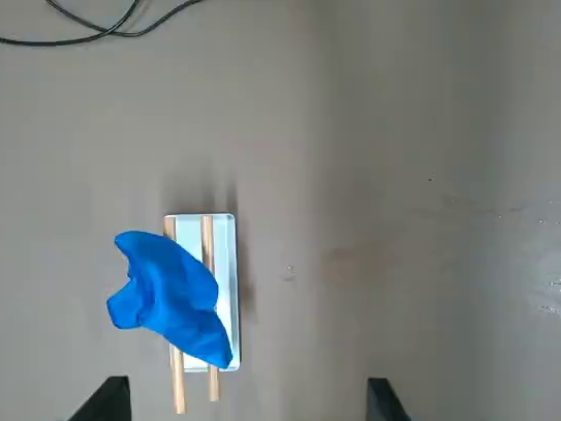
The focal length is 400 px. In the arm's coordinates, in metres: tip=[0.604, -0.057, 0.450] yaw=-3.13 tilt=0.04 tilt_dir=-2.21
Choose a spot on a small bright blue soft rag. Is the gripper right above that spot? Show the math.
Small bright blue soft rag: pixel (168, 297)
Going straight down, the gripper lands at: (264, 259)
Offset right in the image ≈ -0.100 m
Offset up in the image ≈ -0.020 m
Image right, in the arm's axes = (cos(yaw), sin(yaw)) = (cos(-3.13), sin(-3.13)) = (-1.000, -0.012)
Image up, in the arm's axes = (-sin(yaw), cos(yaw)) = (0.012, -1.000)
Move = offset right × image right + offset up × image up = -0.100 × (-1.000, -0.012) + (-0.020) × (0.012, -1.000) = (0.100, 0.021) m
Target = tip + move = (0.604, -0.057) + (0.100, 0.021) = (0.704, -0.036) m
Distance to move = √(0.100² + 0.021²) = 0.102 m
Lined up (within 0.02 m)? 0.102 ≥ 0.02, so no
